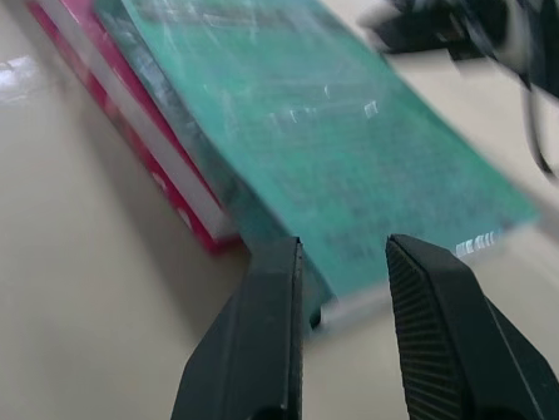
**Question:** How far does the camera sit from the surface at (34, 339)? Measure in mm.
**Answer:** 167 mm

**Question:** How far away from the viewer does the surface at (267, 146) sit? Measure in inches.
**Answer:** 8.6 in

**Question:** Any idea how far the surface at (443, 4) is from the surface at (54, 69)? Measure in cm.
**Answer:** 24.2 cm

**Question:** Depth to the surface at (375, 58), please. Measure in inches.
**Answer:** 13.2 in

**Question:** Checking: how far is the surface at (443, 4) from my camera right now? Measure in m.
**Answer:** 0.318 m

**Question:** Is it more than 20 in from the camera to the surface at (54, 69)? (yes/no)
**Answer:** no

